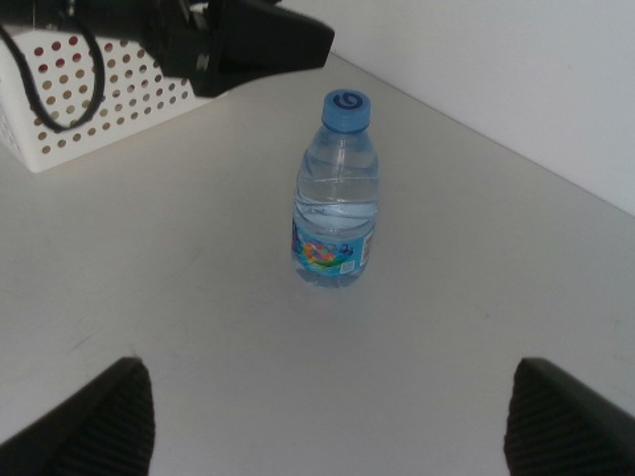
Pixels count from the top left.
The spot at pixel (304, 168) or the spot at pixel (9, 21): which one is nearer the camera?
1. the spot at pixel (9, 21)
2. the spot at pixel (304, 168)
1
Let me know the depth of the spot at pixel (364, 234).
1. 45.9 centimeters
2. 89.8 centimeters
1
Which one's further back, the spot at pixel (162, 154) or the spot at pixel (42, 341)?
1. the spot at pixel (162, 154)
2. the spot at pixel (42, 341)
1
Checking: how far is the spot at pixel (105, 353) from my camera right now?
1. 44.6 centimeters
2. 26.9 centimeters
1
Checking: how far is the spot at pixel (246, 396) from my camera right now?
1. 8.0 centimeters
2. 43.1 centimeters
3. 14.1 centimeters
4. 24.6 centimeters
2
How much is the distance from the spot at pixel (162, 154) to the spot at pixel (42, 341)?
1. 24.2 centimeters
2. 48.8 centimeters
1
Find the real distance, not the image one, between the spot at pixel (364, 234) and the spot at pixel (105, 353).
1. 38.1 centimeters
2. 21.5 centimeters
2
